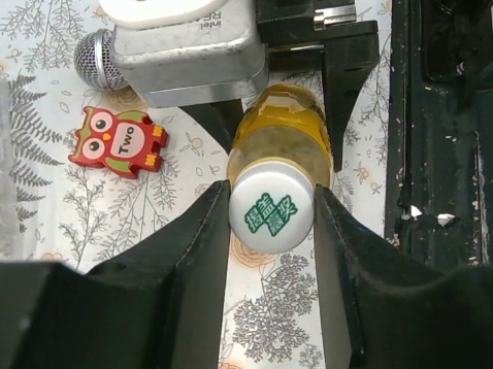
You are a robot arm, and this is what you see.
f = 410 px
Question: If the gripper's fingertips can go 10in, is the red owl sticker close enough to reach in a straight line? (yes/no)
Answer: yes

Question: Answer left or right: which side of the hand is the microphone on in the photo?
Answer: left

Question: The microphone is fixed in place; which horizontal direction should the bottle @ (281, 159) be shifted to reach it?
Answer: left

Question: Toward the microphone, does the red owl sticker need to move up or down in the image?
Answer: up

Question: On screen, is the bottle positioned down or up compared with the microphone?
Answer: down

